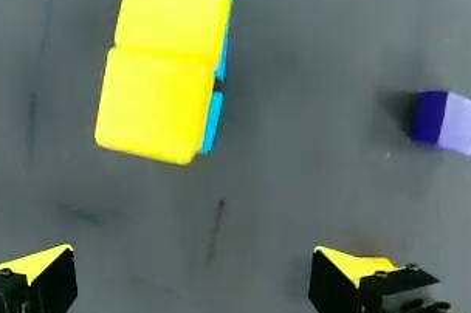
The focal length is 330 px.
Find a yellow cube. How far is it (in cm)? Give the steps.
Pixel: (154, 95)
Edge pixels: (100, 95), (207, 115)
Span in the image = √((207 - 100)² + (115 - 95)²) = 109 px
Real span ≈ 3.3 cm
Depth = focal length × real span / span in the image = 330 × 3.3 / 109 = 10.0 cm
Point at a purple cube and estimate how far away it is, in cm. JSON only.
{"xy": [446, 118], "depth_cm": 13.2}
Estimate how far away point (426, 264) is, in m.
0.164
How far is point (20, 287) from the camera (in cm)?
6.6
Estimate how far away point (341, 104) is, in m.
0.169
